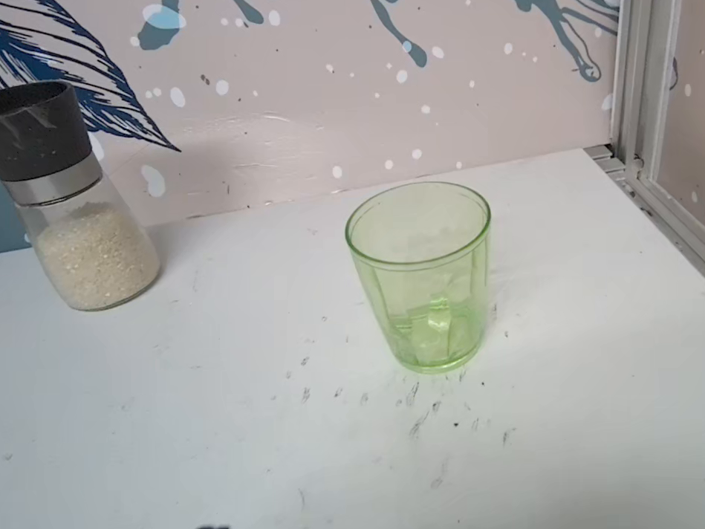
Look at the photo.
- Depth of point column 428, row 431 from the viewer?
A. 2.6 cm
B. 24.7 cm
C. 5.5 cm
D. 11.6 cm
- B.
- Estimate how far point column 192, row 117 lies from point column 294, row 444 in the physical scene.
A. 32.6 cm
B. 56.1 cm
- A.
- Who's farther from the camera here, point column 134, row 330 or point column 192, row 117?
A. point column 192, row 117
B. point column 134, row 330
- A.
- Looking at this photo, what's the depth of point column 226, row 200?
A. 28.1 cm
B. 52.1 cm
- B.
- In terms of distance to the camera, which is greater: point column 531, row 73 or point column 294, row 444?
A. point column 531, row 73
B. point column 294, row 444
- A.
